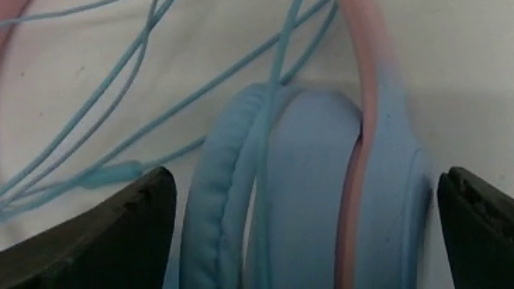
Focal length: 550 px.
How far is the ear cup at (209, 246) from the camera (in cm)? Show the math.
Physical span: about 1.4 cm
Endpoints: (180, 245), (241, 249)
Span in the image = sqrt((241 - 180)^2 + (249 - 245)^2) = 61 px
Distance from the camera = focal length * physical span / span in the image = 550 * 1.4 / 61 = 12.6 cm
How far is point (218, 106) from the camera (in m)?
0.20
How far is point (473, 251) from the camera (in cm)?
11.7
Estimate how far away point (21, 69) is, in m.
0.22
